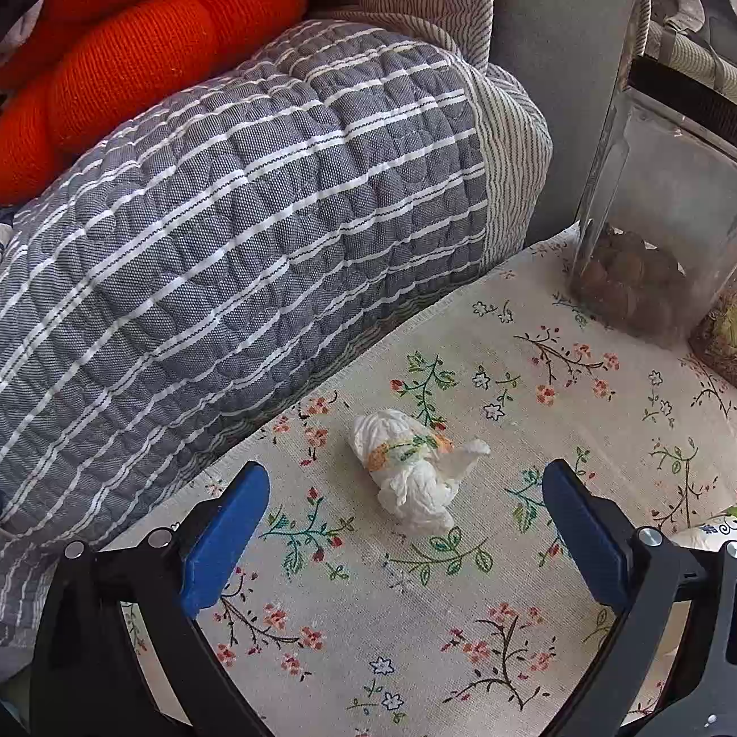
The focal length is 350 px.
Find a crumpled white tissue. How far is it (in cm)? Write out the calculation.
Position in the image: (409, 470)
Edges: (392, 516), (425, 426)
Apparent size = √((425 − 392)² + (516 − 426)²) = 96 px
Actual size ≈ 3.7 cm
Distance = focal length × actual size / apparent size = 350 × 3.7 / 96 = 13.5 cm
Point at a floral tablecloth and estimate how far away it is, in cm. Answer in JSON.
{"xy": [466, 595], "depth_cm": 12.1}
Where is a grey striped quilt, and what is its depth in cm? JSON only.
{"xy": [227, 215], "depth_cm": 10.3}
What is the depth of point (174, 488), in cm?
15.7
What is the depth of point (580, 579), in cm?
12.0
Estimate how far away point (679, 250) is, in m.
0.141
